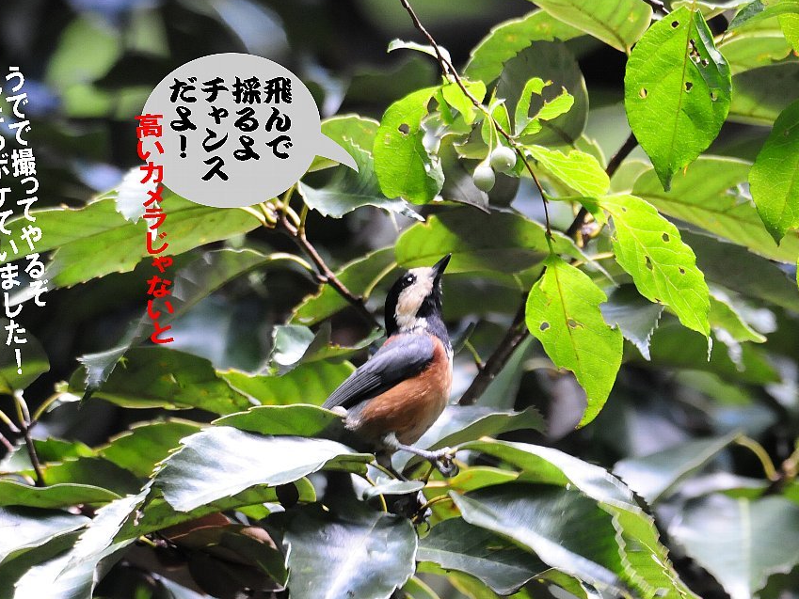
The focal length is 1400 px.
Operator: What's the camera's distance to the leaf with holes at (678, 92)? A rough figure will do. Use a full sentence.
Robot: The distance between the lens and the leaf with holes at (678, 92) is 0.63 m.
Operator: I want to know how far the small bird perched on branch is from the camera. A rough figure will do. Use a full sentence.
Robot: The depth of the small bird perched on branch is 0.79 m.
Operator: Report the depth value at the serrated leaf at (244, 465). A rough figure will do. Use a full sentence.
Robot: In camera coordinates, the serrated leaf at (244, 465) has a depth of 0.66 m.
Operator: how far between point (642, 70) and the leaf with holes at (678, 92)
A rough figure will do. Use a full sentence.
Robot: The leaf with holes at (678, 92) lies at a distance from point (642, 70) of about 0.02 m.
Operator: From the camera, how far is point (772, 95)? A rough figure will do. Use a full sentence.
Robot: The photo places point (772, 95) at a depth of 0.81 m.
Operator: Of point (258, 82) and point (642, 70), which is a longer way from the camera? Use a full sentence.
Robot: Of point (258, 82) and point (642, 70), the more distant from the viewpoint is point (258, 82).
